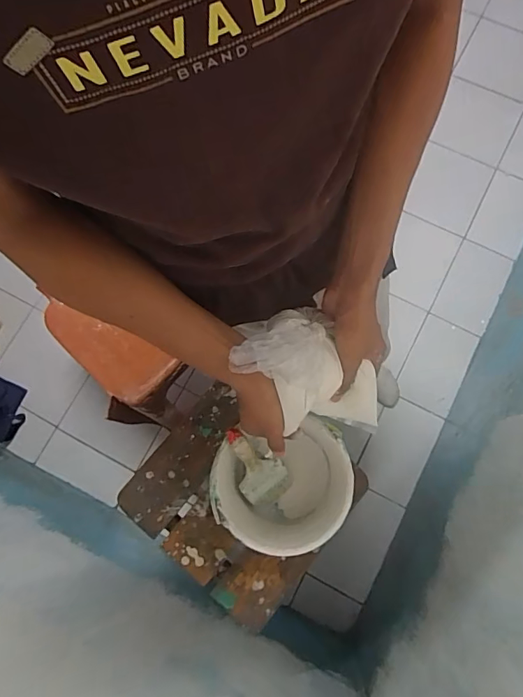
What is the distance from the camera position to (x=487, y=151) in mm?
1563

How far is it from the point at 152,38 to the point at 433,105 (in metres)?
0.271

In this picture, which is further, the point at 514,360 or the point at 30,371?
the point at 30,371

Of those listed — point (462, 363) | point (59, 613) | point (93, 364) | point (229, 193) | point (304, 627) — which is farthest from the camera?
point (462, 363)

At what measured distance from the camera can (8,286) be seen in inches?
60.79

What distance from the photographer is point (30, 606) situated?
29.50 inches

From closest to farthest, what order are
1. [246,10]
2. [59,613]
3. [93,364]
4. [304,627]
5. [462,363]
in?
1. [246,10]
2. [59,613]
3. [93,364]
4. [304,627]
5. [462,363]

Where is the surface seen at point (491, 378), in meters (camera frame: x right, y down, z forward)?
(0.601, 0.079, 1.181)

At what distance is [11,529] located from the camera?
0.954 metres

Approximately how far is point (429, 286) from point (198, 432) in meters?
1.047

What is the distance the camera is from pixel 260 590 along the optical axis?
69.8 cm

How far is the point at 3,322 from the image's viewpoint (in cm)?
151.0

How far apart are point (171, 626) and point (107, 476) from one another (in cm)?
64.2

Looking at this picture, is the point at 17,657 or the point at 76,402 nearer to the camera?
the point at 17,657

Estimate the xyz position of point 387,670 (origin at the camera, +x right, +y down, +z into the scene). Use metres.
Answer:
(0.263, 0.671, 0.969)

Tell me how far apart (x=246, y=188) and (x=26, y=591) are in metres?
0.777

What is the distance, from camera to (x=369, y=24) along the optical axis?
0.863 ft

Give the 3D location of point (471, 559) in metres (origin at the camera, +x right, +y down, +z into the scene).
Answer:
(0.389, 0.390, 0.849)

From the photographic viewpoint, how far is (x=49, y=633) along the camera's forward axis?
2.343ft

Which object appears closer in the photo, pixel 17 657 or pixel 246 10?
pixel 246 10

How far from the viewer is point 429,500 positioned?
130.9cm

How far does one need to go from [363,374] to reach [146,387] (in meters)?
0.639

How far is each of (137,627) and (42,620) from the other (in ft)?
0.597
